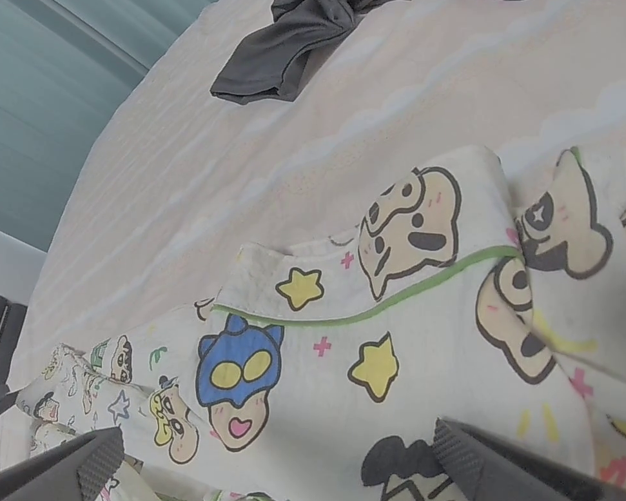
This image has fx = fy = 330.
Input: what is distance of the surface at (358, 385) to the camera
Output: About 113mm.
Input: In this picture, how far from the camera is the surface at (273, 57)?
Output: About 265mm.
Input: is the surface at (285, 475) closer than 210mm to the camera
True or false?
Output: True.
